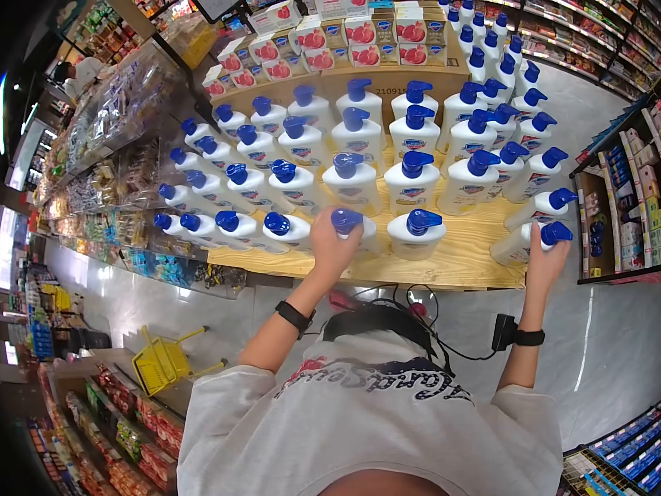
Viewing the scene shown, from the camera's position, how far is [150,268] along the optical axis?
113.8 centimetres

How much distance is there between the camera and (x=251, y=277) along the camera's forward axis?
1.034m

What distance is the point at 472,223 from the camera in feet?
1.861

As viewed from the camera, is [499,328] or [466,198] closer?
[499,328]

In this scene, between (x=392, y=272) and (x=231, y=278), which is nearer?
(x=392, y=272)

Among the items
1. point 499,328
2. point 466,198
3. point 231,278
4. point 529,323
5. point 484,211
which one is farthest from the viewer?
point 231,278

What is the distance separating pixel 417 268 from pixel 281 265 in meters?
0.348

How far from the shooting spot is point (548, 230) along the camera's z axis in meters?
0.311

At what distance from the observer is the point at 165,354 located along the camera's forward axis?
1.116m

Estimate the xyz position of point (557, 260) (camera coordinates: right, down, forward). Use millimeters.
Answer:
(379, 22, 300)

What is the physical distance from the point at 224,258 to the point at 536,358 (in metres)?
0.824

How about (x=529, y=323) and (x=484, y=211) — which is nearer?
(x=529, y=323)

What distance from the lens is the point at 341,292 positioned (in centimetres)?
144.2

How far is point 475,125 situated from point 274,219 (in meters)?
0.412

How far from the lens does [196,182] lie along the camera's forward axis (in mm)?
523

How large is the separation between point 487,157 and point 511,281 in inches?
13.70

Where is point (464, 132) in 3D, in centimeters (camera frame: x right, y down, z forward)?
(25.7, -22.8, 41.2)

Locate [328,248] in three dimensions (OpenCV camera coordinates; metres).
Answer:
(-0.003, 0.001, 0.420)

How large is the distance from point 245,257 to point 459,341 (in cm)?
131.3

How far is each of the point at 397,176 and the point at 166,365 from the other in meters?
1.481

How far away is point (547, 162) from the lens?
356mm

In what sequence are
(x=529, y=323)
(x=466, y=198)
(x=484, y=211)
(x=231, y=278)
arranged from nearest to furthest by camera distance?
1. (x=529, y=323)
2. (x=466, y=198)
3. (x=484, y=211)
4. (x=231, y=278)

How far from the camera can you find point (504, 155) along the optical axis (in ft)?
1.233
